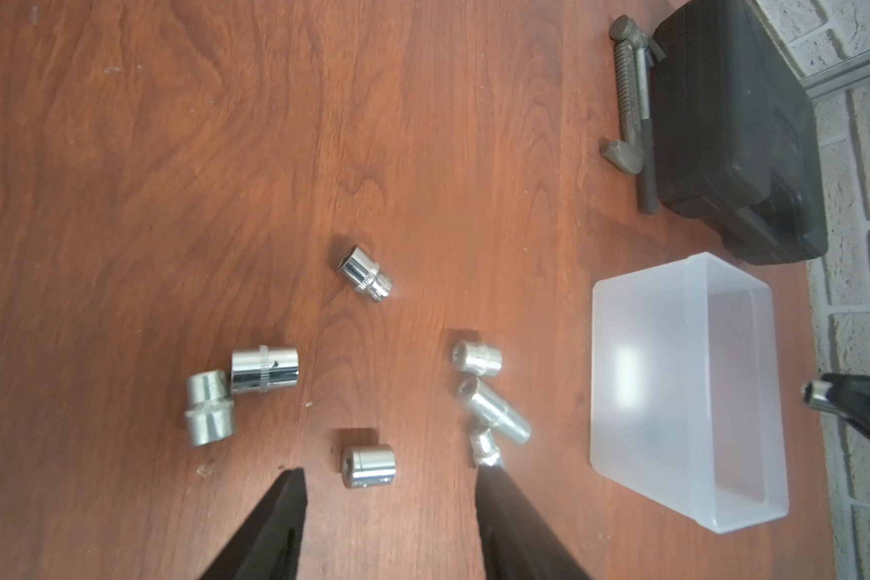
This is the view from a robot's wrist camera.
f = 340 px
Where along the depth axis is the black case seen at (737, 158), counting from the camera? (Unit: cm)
27.3
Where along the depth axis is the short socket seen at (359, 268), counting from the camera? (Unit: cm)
15.9
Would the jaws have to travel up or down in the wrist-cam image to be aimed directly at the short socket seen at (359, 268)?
up
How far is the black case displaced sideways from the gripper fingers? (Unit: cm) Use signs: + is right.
27.6
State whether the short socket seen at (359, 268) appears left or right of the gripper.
left
